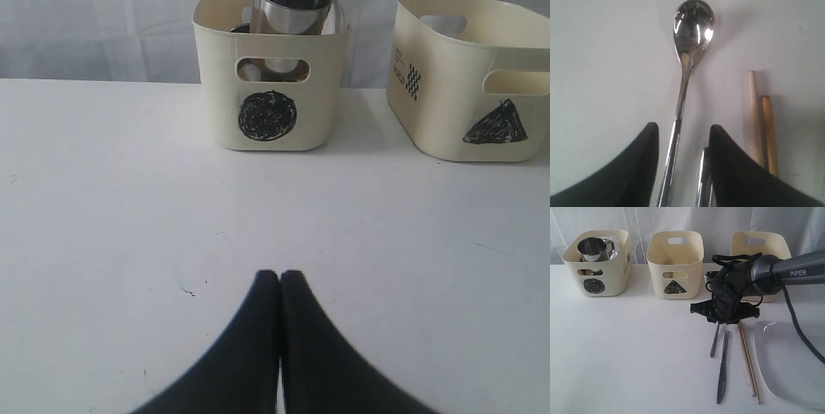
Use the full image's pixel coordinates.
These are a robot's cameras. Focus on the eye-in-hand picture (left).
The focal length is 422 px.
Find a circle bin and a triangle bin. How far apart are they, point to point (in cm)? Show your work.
Circle bin: at (267, 115), depth ~ 48.3 cm
Triangle bin: at (495, 126), depth ~ 47.9 cm
Difference in the image plane ~ 25.6 cm
Depth difference = 48.3 - 47.9 = 0.4 cm
Total distance = sqrt(difference in the image plane**2 + depth difference**2) = sqrt(25.6**2 + 0.4**2) = 25.6 cm
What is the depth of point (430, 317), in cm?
32.3
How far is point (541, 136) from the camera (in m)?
0.49
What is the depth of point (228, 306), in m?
0.32
